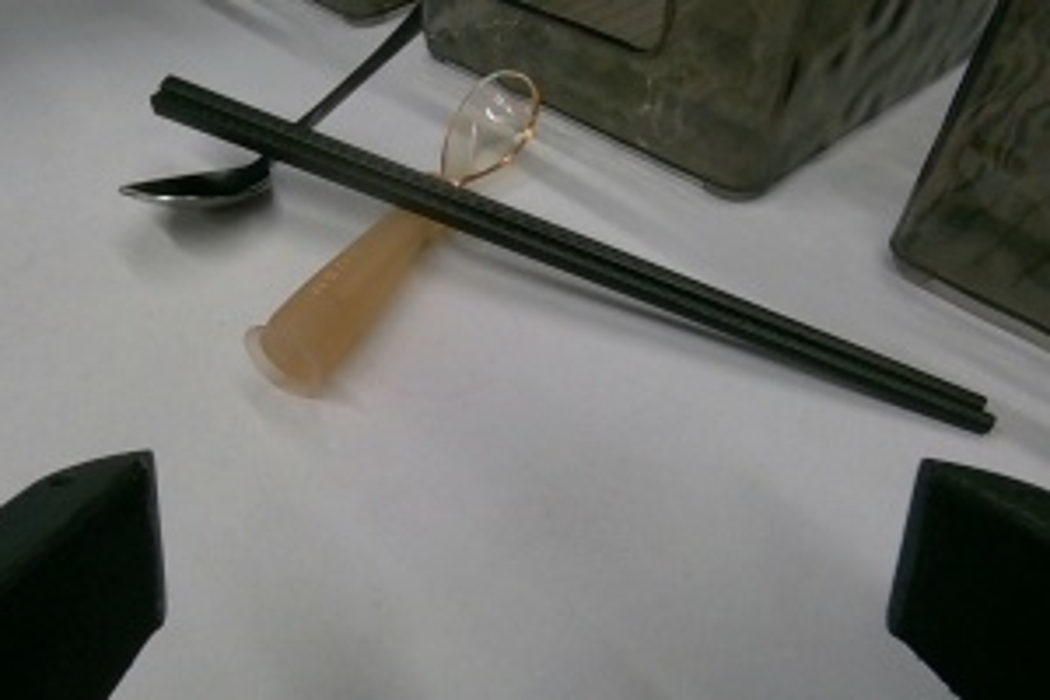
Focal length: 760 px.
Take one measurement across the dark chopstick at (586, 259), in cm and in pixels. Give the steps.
Physical size ~ 23.3 cm
Endpoints: (159, 91), (992, 420)
Size in pixels = sqrt((992 - 159)**2 + (420 - 91)**2) = 896 px
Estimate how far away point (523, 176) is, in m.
0.23
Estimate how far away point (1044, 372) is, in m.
0.17
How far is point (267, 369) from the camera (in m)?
0.19
